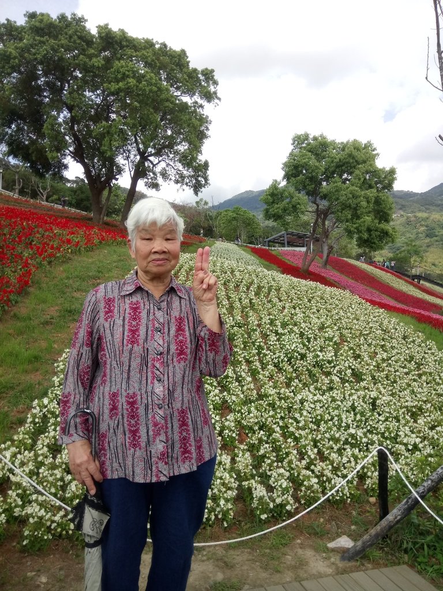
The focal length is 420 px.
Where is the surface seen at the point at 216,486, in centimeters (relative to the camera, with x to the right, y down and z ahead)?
(-5, 187, 411)

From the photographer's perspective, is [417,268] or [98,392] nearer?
[98,392]

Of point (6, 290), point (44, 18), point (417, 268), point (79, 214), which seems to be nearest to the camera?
point (6, 290)

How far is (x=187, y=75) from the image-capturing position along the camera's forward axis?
22562 mm

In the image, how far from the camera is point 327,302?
1259cm

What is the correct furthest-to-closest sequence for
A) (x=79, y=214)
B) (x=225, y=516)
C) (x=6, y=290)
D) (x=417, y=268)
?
(x=417, y=268)
(x=79, y=214)
(x=6, y=290)
(x=225, y=516)

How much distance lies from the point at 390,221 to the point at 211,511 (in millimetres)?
23492

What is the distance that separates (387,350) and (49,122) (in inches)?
698

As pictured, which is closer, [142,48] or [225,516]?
[225,516]

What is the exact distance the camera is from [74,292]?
30.5 ft

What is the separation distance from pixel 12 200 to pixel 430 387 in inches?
953

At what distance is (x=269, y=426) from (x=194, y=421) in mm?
3869

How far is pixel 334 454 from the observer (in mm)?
4945

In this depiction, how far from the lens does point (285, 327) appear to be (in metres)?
9.71

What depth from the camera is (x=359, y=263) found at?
3716cm

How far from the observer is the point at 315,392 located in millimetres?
6914

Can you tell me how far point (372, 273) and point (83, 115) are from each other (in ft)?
75.9

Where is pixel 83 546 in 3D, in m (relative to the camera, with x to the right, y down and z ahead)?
(-1.14, 2.08, 3.50)

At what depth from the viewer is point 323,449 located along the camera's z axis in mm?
5184

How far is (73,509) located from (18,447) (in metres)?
3.01

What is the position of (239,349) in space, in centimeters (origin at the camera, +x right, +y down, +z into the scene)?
(35, 105, 820)

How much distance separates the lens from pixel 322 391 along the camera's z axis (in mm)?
7230

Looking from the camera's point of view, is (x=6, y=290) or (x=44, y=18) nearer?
(x=6, y=290)
